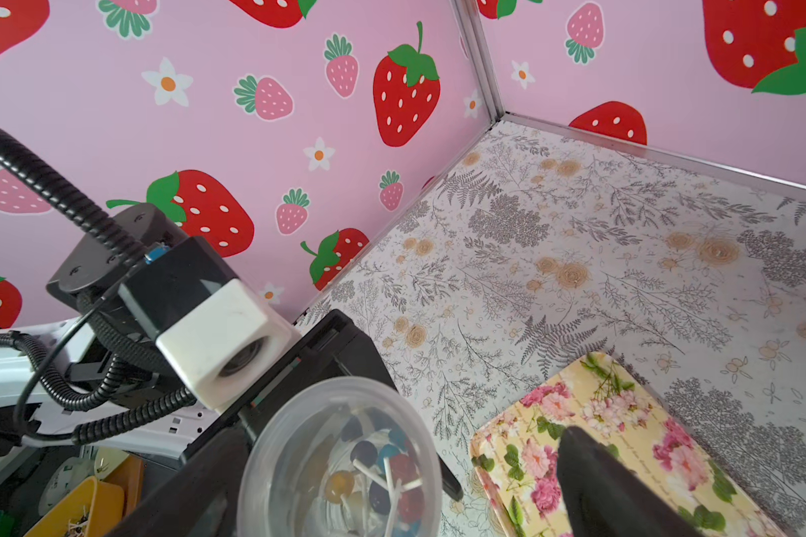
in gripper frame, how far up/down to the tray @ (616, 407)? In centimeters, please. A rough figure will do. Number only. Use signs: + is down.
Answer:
24
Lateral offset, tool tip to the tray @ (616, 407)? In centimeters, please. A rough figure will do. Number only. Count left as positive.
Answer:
-26
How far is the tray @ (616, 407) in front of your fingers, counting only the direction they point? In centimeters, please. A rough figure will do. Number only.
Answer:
22
